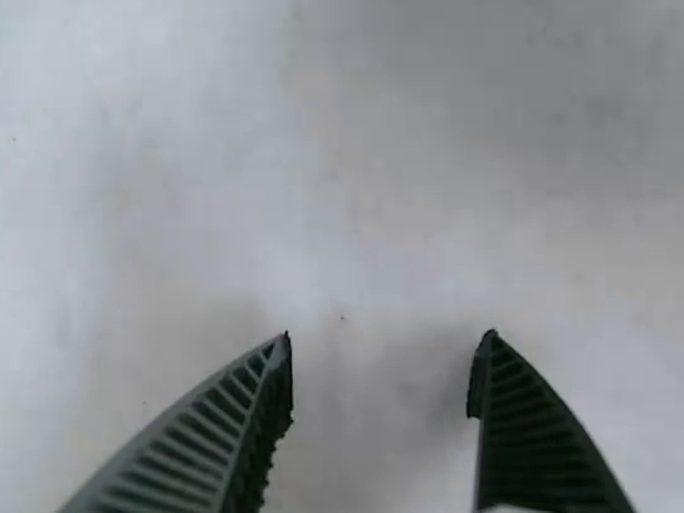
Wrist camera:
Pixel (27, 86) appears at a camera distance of 19.7 centimeters.
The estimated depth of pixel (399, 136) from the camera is 15.6 centimeters.
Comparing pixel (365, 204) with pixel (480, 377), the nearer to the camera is pixel (480, 377).
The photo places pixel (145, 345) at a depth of 17.5 centimeters.
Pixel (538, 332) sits 14.1 centimeters from the camera.
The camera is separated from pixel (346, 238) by 15.8 centimeters.
